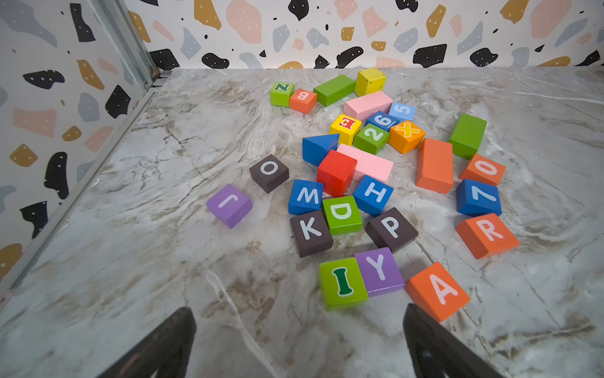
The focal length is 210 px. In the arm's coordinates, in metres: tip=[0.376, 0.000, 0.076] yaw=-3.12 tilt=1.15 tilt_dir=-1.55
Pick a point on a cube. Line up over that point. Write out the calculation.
Cube: pixel (489, 239)
Where the gripper would land: (300, 339)
Error right in the picture ~ 0.152 m
Error up in the picture ~ 0.061 m
Picture right, in the arm's axes = (cos(yaw), sin(yaw)) = (cos(-3.12), sin(-3.12)) = (-1.000, -0.022)
Picture up, in the arm's axes = (-sin(yaw), cos(yaw)) = (0.022, -1.000)
Move = error right * picture right + error up * picture up = 0.152 * (-1.000, -0.022) + 0.061 * (0.022, -1.000) = (-0.151, -0.064) m
New position = tip + move = (0.376, 0.000) + (-0.151, -0.064) = (0.225, -0.064) m
Distance to move = sqrt((-0.151)**2 + (-0.064)**2) = 0.164 m
Lined up to begin with (within 0.02 m)? 0.164 >= 0.02, so no
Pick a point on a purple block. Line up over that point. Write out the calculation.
Purple block: pixel (229, 205)
Where the gripper would land: (300, 339)
Error right in the picture ~ -0.062 m
Error up in the picture ~ 0.094 m
Picture right, in the arm's axes = (cos(yaw), sin(yaw)) = (cos(-3.12), sin(-3.12)) = (-1.000, -0.022)
Picture up, in the arm's axes = (-sin(yaw), cos(yaw)) = (0.022, -1.000)
Move = error right * picture right + error up * picture up = -0.062 * (-1.000, -0.022) + 0.094 * (0.022, -1.000) = (0.064, -0.093) m
New position = tip + move = (0.376, 0.000) + (0.064, -0.093) = (0.440, -0.093) m
Distance to move = sqrt(0.064**2 + (-0.093)**2) = 0.113 m
Lined up to begin with (within 0.02 m)? 0.113 >= 0.02, so no
